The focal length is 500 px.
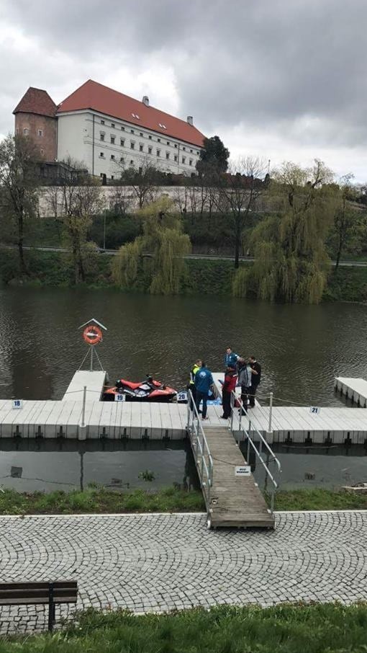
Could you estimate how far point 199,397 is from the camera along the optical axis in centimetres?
1402

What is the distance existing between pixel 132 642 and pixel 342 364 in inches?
838

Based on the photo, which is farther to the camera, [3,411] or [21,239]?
[21,239]

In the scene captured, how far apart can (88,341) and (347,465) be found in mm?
10342

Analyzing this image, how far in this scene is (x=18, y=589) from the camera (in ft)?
18.0

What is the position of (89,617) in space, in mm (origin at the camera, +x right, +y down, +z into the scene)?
(-1110, 3433, 5922)

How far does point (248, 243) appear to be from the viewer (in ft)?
158

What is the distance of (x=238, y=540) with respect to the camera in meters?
8.45

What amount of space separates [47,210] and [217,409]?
6656 cm

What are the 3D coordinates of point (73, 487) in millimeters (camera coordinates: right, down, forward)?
(-2464, 3587, 11185)

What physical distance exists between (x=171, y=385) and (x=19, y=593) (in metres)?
14.1

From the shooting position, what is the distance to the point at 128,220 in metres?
68.6

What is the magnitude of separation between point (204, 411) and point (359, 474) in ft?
14.4

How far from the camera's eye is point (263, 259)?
153 feet

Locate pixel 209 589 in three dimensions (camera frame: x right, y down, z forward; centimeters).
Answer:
(35, 364, 695)

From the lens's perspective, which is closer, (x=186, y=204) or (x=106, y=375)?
(x=106, y=375)

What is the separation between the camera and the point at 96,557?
300 inches

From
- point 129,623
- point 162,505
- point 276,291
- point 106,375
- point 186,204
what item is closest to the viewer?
point 129,623

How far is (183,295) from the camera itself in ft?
162

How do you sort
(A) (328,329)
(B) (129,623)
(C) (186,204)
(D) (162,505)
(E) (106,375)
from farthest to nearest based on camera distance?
(C) (186,204) > (A) (328,329) > (E) (106,375) > (D) (162,505) > (B) (129,623)

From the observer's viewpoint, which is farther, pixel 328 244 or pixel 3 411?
pixel 328 244

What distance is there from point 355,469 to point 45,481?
7731 millimetres

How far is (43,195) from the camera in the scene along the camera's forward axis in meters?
68.2
